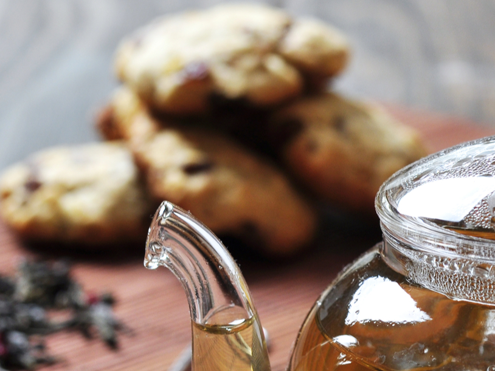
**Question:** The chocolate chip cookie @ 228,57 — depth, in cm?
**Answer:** 60.4 cm.

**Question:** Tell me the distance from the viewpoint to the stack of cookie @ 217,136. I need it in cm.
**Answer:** 61.8 cm.

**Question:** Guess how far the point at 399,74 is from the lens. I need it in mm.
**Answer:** 838 mm.

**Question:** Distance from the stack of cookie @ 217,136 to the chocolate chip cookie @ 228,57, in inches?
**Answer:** 1.1 in.

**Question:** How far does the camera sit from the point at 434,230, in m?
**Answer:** 0.368 m.

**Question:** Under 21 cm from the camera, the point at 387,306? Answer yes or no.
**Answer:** No.

